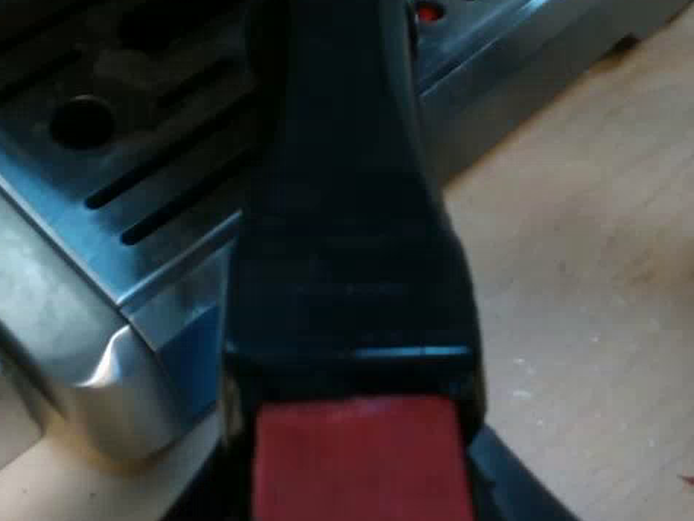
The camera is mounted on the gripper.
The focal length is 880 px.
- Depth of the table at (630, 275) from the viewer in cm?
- 31 cm
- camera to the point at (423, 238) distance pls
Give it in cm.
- 9 cm
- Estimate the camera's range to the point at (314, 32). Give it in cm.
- 12 cm
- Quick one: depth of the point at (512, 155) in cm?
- 34 cm
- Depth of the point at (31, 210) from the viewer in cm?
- 24 cm
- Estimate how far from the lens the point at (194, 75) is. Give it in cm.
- 27 cm
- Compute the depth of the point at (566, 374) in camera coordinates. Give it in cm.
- 29 cm
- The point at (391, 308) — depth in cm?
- 9 cm
